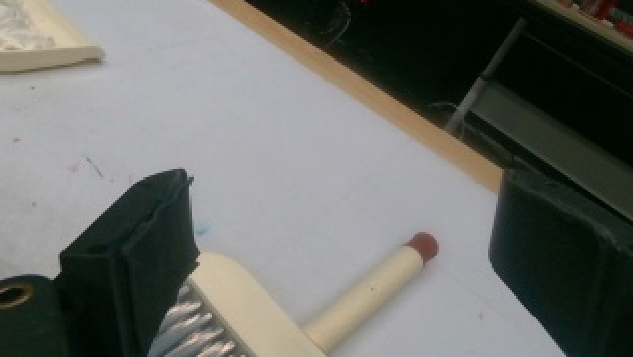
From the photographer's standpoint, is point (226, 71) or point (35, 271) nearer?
point (35, 271)

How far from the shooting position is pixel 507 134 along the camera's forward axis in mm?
1651

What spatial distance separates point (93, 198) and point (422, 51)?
176.2 centimetres

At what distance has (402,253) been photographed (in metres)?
0.307

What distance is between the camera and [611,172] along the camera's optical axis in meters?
1.495

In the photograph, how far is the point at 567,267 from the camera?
0.078 m

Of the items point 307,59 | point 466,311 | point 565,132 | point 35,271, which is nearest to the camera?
point 35,271

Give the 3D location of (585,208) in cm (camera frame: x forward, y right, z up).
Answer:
(7.9, 4.8, -0.5)

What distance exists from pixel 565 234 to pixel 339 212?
271mm

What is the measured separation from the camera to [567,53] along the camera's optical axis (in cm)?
143.2

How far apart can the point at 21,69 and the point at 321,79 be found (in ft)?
0.957

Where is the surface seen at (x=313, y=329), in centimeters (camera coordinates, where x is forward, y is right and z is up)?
(24.1, -0.2, -8.4)

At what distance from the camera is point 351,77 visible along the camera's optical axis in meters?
0.578

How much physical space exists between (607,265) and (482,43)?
5.662 ft

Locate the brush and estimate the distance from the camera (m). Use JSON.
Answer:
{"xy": [285, 345], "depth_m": 0.223}

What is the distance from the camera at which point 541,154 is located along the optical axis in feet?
5.285

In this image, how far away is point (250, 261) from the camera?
0.932 feet

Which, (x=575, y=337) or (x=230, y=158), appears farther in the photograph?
(x=230, y=158)
